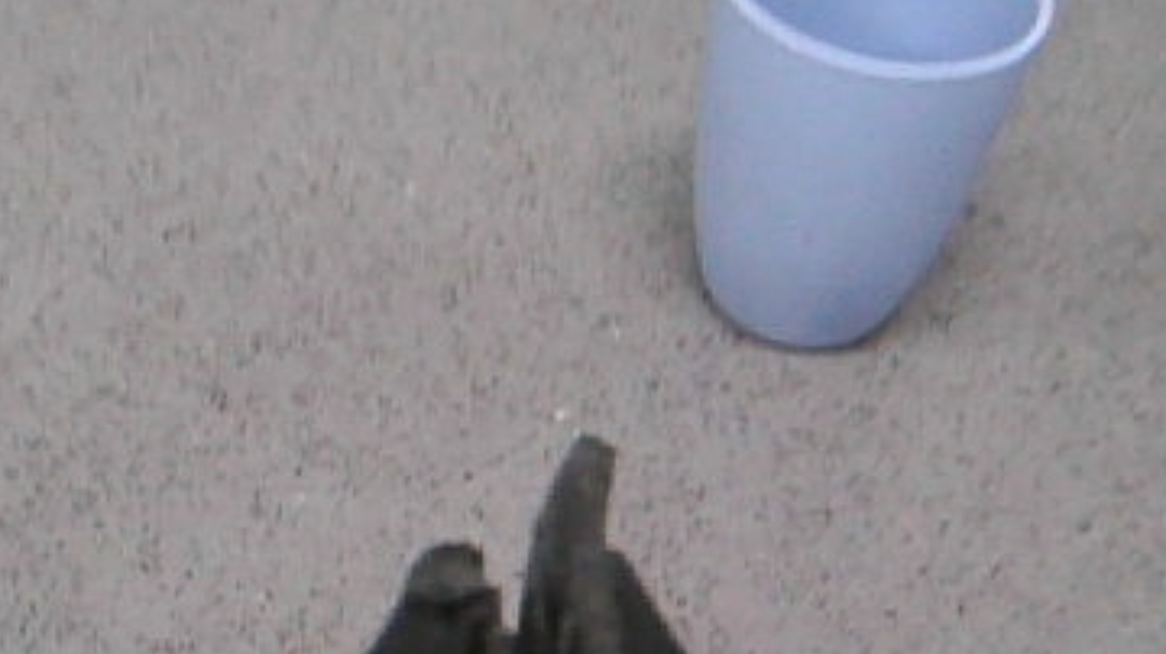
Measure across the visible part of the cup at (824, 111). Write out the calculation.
Physical span ≈ 6.9 cm
Edges: (700, 98), (997, 131)
Apparent span = √((997 − 700)² + (131 − 98)²) = 299 px
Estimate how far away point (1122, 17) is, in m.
0.557
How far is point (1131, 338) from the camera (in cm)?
44.3
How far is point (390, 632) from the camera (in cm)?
10.9
